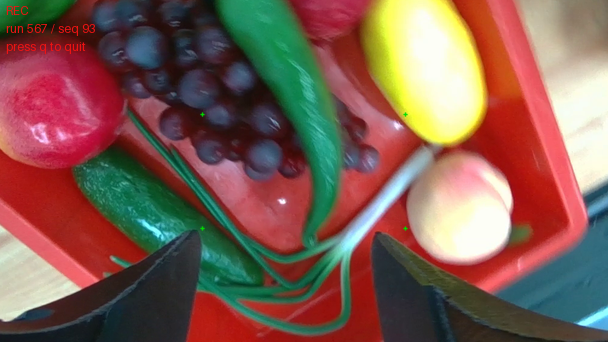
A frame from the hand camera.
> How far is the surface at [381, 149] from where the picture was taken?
Roughly 30.6 cm.
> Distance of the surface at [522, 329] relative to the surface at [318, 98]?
Roughly 15.2 cm.
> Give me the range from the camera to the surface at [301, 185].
Roughly 30.7 cm.
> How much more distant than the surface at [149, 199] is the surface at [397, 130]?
Roughly 4.4 cm.
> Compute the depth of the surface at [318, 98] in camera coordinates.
Roughly 19.9 cm.
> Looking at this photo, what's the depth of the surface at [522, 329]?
Roughly 6.2 cm.
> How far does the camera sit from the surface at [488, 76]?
Roughly 24.5 cm.
